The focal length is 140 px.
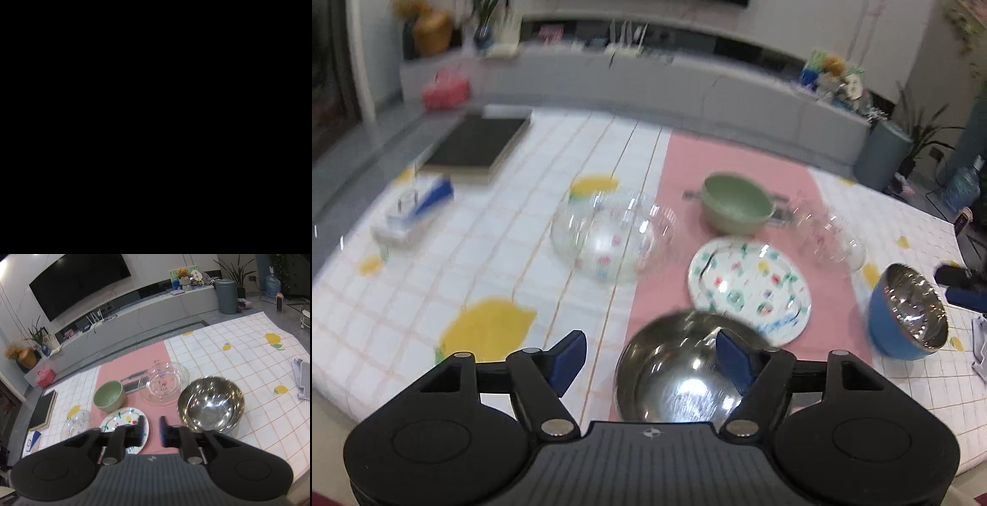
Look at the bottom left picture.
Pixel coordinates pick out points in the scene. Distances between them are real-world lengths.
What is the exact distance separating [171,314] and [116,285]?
74.3 cm

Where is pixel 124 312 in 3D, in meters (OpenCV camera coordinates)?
(-0.316, -0.812, 1.476)

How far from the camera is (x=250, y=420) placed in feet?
0.816

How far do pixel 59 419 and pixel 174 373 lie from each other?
1.475 ft

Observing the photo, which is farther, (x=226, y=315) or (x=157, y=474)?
(x=226, y=315)

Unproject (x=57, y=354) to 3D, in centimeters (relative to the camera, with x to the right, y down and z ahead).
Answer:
(-126.9, -40.1, 160.0)

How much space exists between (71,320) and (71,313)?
4.00 inches

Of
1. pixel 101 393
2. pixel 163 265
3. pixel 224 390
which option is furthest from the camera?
pixel 163 265

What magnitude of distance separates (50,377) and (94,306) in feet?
3.720

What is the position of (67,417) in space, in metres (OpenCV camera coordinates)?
(-0.306, 0.117, 0.448)

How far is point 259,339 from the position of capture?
387 mm

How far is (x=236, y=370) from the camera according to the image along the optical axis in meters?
0.346

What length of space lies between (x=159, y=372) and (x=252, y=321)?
1.521 ft

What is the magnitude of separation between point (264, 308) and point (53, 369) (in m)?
2.961

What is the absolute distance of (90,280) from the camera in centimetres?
119.5

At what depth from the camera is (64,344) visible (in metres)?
1.591

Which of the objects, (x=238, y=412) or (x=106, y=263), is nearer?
(x=238, y=412)

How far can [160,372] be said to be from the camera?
43.6 centimetres

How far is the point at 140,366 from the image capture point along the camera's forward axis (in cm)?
49.8

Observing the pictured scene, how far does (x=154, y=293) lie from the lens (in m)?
1.545

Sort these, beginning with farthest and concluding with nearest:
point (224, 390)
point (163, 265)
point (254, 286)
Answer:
1. point (254, 286)
2. point (163, 265)
3. point (224, 390)

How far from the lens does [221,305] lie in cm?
132.9

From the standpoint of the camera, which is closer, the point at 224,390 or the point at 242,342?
the point at 224,390
